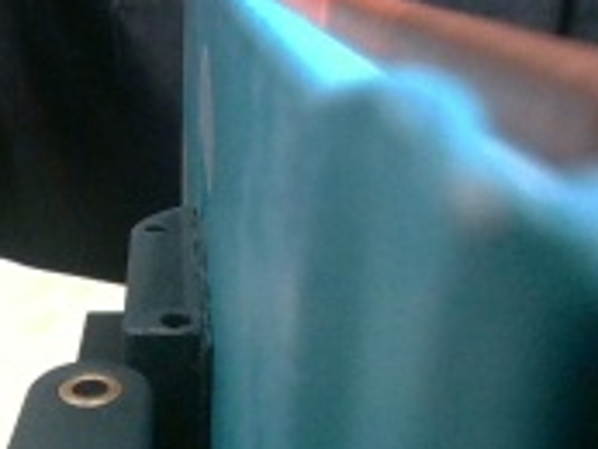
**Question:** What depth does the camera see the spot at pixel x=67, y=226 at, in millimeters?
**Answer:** From where the picture was taken, the spot at pixel x=67, y=226 is about 1568 millimeters away.

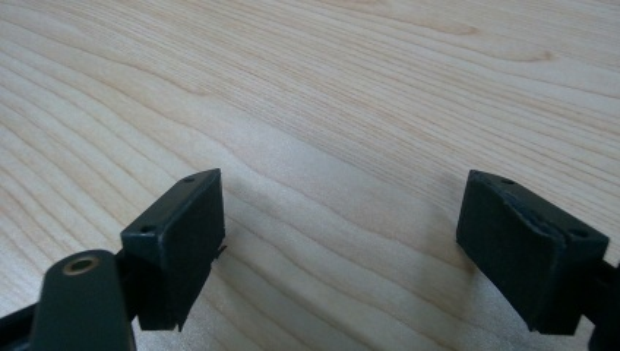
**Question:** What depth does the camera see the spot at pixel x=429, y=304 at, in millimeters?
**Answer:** From where the picture was taken, the spot at pixel x=429, y=304 is about 94 millimeters away.

